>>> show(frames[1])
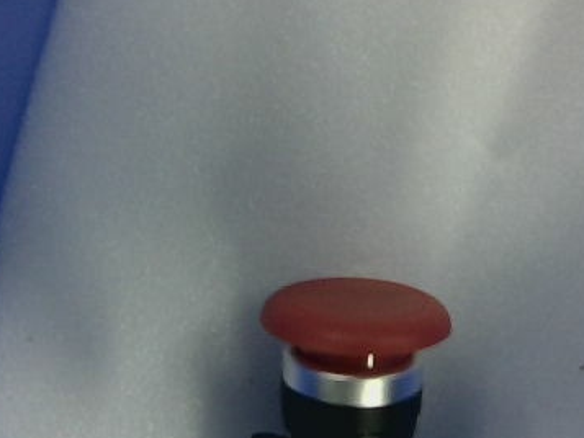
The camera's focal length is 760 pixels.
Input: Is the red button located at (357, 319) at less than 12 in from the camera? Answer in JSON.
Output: {"answer": true}
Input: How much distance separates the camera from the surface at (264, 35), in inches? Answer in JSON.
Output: {"answer_in": 6.8}
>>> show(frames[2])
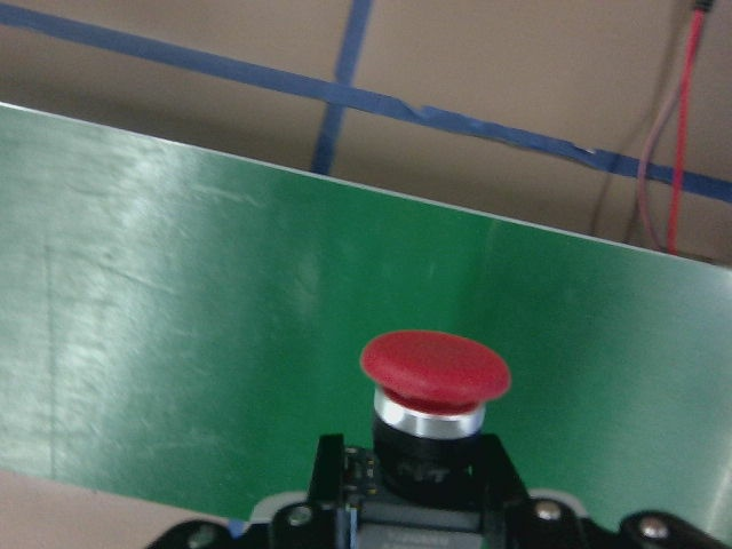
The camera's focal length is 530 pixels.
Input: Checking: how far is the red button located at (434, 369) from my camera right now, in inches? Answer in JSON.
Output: {"answer_in": 5.7}
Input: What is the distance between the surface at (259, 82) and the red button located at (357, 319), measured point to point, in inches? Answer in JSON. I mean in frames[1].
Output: {"answer_in": 2.3}
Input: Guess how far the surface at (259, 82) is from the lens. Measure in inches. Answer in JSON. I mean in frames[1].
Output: {"answer_in": 6.9}
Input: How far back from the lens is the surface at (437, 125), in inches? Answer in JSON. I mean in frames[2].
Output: {"answer_in": 10.5}
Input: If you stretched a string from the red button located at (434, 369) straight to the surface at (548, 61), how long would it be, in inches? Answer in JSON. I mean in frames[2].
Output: {"answer_in": 7.4}
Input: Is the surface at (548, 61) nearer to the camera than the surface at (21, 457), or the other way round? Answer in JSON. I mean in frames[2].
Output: {"answer": "surface at (21, 457)"}
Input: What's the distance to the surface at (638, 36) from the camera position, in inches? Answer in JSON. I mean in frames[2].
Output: {"answer_in": 10.2}
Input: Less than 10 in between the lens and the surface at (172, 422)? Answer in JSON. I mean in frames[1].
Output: {"answer": true}
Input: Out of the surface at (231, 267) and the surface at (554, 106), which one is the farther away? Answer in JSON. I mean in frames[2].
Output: {"answer": "surface at (554, 106)"}
